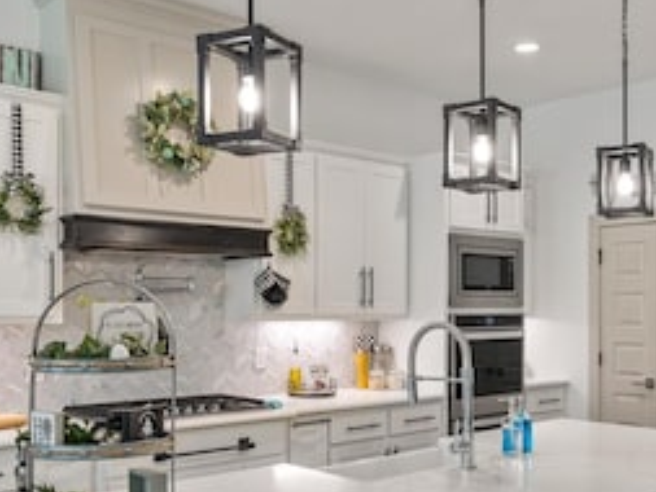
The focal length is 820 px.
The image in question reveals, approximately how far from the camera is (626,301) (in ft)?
18.1

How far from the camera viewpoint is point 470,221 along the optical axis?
17.4 ft

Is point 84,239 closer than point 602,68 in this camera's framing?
Yes

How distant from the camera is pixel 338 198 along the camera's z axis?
5.01 m

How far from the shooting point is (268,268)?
182 inches

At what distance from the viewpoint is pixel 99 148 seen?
408cm

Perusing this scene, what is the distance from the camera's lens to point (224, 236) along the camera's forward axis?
14.4 feet

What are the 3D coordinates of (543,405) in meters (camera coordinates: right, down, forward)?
(1.57, 1.16, 5.72)

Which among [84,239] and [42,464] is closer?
[42,464]

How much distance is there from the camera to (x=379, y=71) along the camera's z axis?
5504 millimetres

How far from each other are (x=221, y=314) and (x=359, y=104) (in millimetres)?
1810

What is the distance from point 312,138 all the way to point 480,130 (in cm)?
294

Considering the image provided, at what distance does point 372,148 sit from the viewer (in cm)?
578

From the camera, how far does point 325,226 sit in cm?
493

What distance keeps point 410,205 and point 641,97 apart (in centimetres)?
180

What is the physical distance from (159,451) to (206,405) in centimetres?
253

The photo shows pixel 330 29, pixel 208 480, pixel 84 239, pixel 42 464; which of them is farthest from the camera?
pixel 330 29

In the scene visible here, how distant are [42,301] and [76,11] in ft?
4.50

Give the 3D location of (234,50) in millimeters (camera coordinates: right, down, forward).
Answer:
(-208, -449, 1988)

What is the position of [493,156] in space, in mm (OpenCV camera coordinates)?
(510, -267, 2469)

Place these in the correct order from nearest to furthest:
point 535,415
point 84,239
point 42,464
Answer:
1. point 42,464
2. point 84,239
3. point 535,415

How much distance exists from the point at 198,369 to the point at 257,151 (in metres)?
2.82
